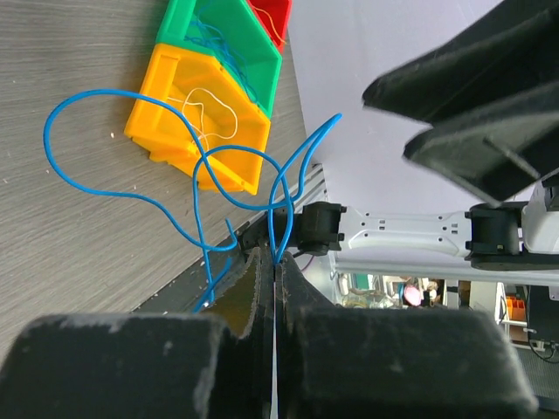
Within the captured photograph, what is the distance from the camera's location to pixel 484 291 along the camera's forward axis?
3.051ft

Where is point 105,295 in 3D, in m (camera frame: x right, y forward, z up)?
(-0.184, 0.357, -0.088)

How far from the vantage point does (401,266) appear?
0.88 m

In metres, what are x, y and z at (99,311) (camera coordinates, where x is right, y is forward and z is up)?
(-0.187, 0.351, -0.103)

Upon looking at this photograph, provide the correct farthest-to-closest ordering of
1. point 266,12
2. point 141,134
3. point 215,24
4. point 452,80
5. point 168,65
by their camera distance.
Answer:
1. point 266,12
2. point 215,24
3. point 168,65
4. point 141,134
5. point 452,80

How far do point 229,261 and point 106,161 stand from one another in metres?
0.24

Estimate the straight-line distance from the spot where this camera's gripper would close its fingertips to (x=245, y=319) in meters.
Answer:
0.08

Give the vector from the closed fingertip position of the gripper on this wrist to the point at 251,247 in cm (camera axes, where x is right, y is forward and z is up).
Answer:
(-4.6, 43.4, -4.3)

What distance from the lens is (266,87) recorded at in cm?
52.4

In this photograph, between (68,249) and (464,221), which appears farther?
(464,221)

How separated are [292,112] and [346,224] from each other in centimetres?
32.2

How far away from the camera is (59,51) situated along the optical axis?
0.32 meters

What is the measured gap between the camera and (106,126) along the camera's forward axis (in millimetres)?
362

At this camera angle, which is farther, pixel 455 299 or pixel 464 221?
pixel 455 299

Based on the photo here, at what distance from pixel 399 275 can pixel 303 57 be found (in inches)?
23.17

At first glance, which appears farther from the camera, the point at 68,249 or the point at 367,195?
the point at 367,195

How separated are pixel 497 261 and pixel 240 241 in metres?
0.38

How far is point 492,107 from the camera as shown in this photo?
5.25 inches

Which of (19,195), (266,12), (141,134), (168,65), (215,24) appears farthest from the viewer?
(266,12)

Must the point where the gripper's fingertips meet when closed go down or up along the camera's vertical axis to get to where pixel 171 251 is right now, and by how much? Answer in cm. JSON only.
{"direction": "down", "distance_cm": 3.4}

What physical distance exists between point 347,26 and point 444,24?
19.1 cm

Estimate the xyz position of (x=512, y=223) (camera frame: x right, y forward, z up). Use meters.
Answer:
(0.327, 0.479, -0.018)

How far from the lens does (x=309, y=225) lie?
572 millimetres

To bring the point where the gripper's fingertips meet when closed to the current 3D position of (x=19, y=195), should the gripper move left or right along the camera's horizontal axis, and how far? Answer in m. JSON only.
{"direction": "left", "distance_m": 0.220}

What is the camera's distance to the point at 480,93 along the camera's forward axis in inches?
7.18

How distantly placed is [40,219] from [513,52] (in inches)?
14.37

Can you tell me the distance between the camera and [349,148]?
84.4cm
